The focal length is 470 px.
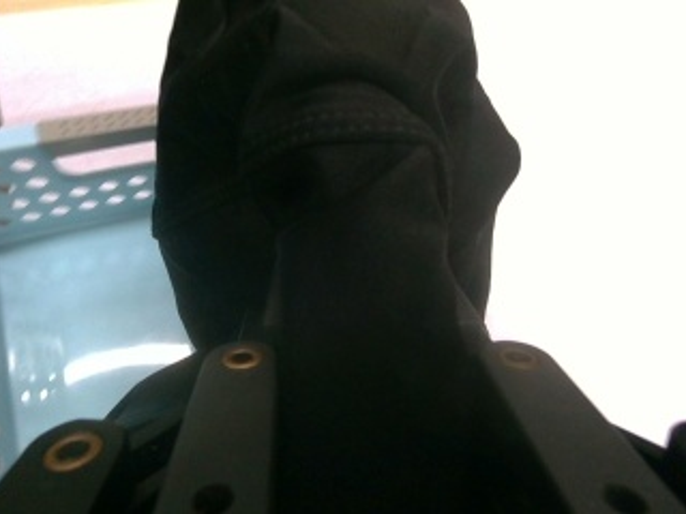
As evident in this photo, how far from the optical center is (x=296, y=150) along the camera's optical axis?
0.086 metres

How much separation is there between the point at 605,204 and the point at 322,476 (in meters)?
0.366

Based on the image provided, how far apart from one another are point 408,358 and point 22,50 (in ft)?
1.082

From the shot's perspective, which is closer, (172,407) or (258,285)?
(172,407)

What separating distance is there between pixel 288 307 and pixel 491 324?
0.837 feet

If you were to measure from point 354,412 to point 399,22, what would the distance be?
8.4cm

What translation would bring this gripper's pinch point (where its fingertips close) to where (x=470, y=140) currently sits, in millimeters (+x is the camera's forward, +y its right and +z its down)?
(8, 31, -36)

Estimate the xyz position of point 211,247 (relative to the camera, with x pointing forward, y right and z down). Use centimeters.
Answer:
(12.5, -3.6, -0.3)

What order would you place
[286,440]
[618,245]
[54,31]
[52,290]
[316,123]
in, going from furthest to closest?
[618,245] > [54,31] > [52,290] > [316,123] > [286,440]

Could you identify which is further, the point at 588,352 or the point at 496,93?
the point at 496,93

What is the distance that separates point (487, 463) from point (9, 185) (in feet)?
0.765

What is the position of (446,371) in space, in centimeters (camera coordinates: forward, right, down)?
(7.5, 1.6, 1.8)

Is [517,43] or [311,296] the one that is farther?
[517,43]

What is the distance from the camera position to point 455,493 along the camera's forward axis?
0.068m

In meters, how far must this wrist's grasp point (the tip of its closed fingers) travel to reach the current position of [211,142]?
0.050

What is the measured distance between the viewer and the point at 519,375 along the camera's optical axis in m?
0.072

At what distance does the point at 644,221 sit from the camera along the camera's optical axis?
369mm

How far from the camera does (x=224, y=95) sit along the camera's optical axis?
0.105 meters

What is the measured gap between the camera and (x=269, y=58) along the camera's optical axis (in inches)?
3.72

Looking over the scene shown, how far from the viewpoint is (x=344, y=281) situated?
0.079 meters

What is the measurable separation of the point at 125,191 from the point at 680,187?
16.25 inches

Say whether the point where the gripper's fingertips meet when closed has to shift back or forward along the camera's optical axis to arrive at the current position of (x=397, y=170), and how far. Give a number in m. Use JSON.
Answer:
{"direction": "back", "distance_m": 0.025}

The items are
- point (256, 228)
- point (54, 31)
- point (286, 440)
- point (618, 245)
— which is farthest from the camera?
point (618, 245)

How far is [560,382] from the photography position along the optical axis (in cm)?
7.1

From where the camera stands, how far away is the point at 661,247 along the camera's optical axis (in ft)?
1.199

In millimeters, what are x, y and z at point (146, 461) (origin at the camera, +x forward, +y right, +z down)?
(65, -29, 30)

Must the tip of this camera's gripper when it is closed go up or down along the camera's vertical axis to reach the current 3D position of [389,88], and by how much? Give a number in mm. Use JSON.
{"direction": "up", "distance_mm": 41}
